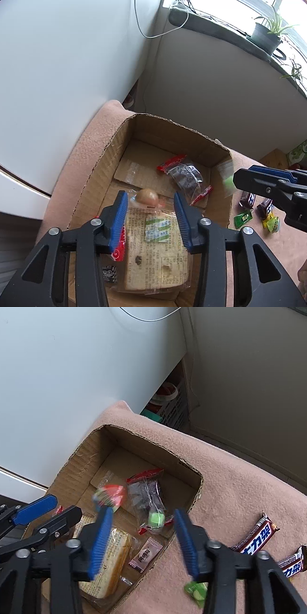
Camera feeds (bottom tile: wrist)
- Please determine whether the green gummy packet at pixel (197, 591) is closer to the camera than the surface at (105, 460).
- yes
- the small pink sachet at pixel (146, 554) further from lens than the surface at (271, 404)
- no
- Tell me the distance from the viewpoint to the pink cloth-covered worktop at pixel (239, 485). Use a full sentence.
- The distance from the camera to the pink cloth-covered worktop at pixel (239, 485) is 217 millimetres.
